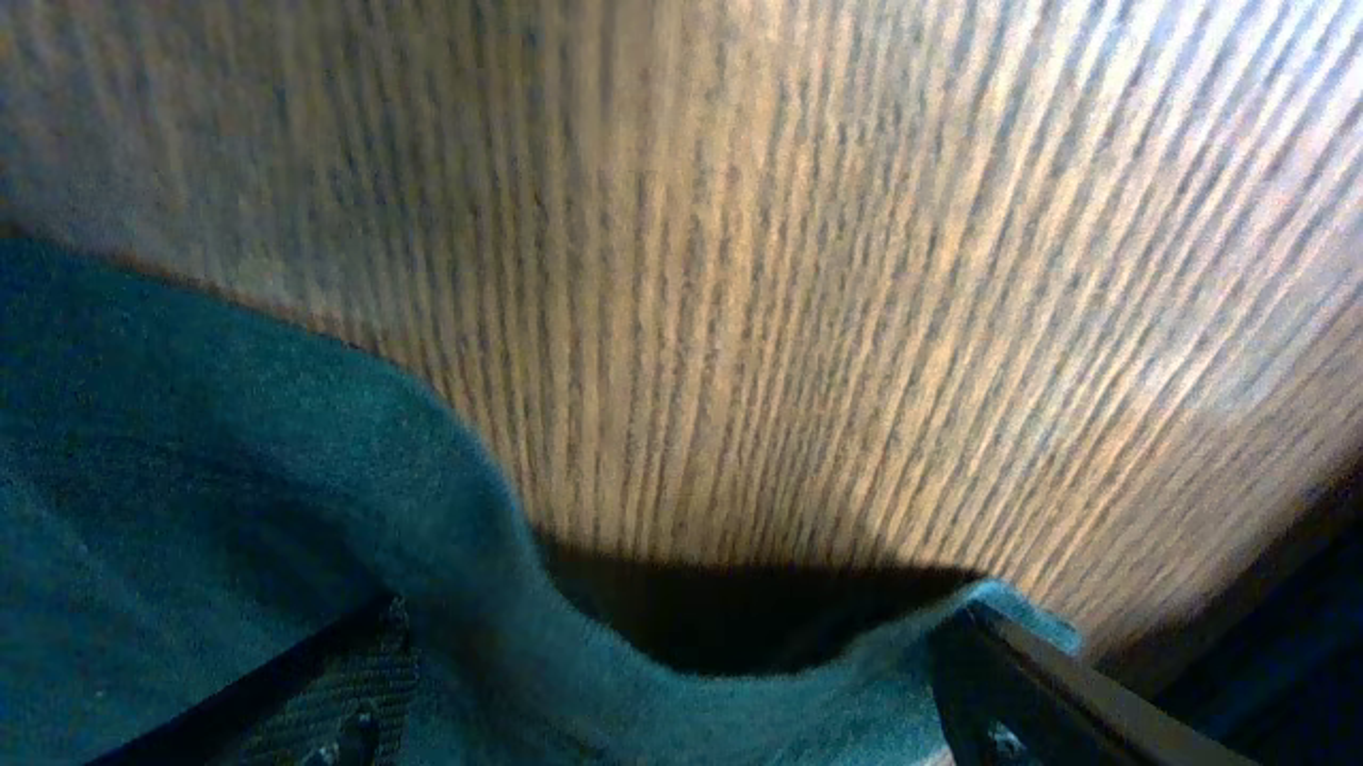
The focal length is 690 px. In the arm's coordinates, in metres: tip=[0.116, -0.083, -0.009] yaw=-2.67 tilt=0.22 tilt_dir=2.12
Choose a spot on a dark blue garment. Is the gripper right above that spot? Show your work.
Dark blue garment: at (243, 475)
Going straight down, the gripper lands at: (673, 610)
Gap right in the image ≈ -0.048 m
Gap up in the image ≈ 0.029 m
Image right, in the arm's axes = (cos(yaw), sin(yaw)) = (cos(-2.67), sin(-2.67)) = (-0.891, -0.454)
Image up, in the arm's axes = (-sin(yaw), cos(yaw)) = (0.454, -0.891)
Move = gap right × image right + gap up × image up = -0.048 × (-0.891, -0.454) + 0.029 × (0.454, -0.891) = (0.056, -0.004) m
Target = tip + move = (0.116, -0.083) + (0.056, -0.004) = (0.172, -0.087) m
Length of the move = √(0.056² + (-0.004)²) = 0.056 m
Lined up (within 0.02 m)? 0.056 ≥ 0.02, so no
